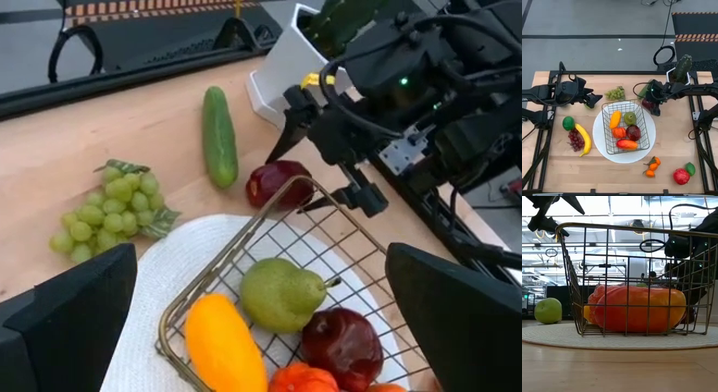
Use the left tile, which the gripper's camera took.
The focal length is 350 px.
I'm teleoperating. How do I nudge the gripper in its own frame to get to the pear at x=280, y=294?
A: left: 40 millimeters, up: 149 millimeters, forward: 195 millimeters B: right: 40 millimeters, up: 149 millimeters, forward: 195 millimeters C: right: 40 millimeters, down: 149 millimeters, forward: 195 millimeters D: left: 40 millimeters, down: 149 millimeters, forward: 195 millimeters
C
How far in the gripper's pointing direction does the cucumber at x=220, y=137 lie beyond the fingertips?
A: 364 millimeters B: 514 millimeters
A
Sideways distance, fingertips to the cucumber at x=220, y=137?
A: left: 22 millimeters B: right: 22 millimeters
A
